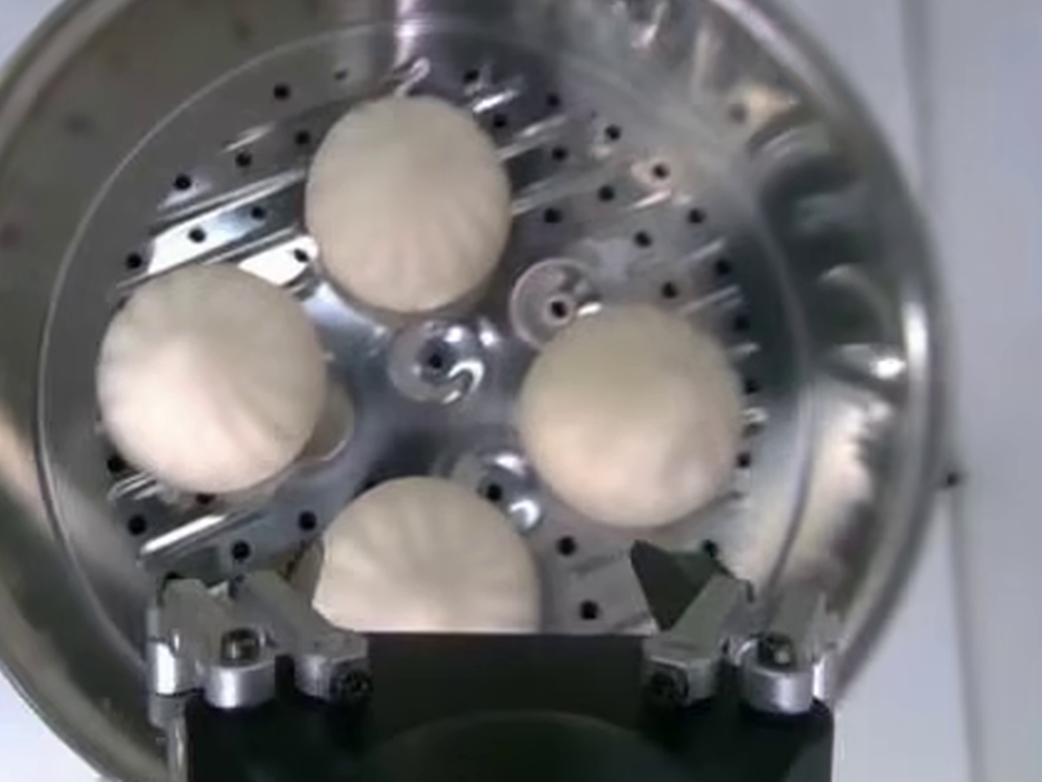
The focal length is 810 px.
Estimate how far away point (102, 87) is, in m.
0.27
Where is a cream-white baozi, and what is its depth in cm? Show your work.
Position in the image: (211, 360)
Edge pixels: (97, 378), (325, 378)
Apparent size = 325 - 97 = 228 px
Actual size ~ 7.2 cm
Distance from the camera = focal length * actual size / apparent size = 810 * 7.2 / 228 = 25.6 cm
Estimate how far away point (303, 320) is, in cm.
27.3
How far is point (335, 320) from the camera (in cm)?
30.6
